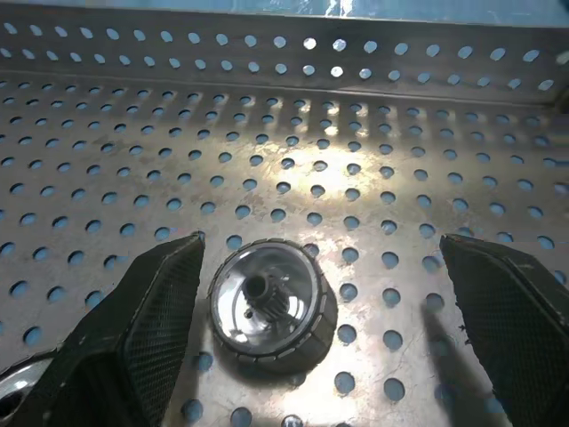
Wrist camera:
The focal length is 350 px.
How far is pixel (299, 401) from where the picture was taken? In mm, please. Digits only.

106

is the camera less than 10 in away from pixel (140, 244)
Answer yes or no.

Yes.

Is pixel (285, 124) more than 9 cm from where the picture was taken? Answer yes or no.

Yes.

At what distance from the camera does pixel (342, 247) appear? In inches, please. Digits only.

5.5

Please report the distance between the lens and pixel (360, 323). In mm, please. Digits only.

120

